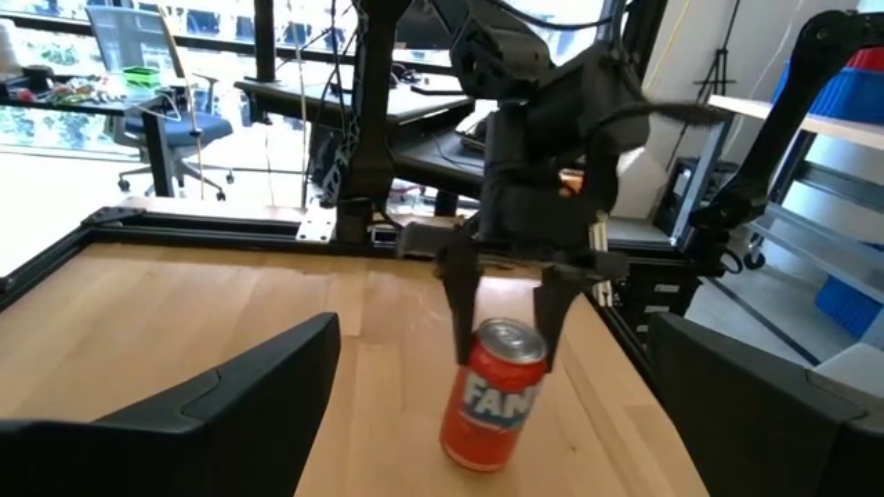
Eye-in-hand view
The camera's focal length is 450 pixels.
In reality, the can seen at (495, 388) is 6 centimetres wide.
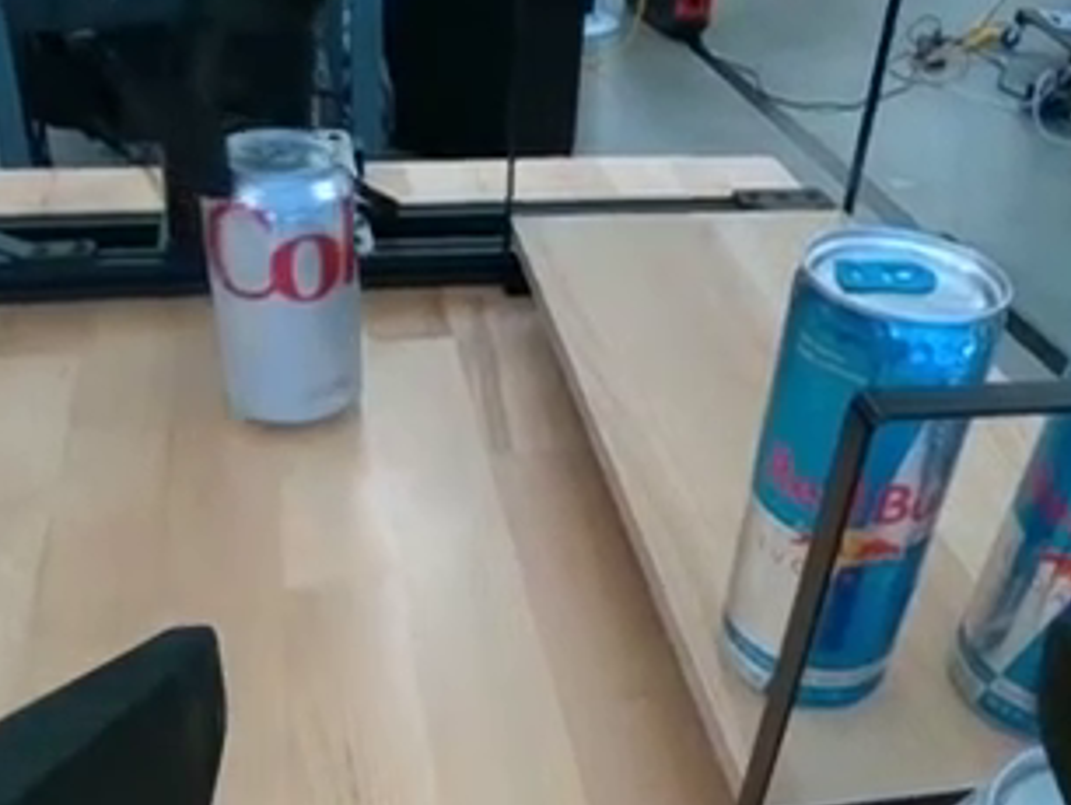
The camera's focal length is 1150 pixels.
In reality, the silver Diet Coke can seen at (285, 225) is 6 centimetres wide.
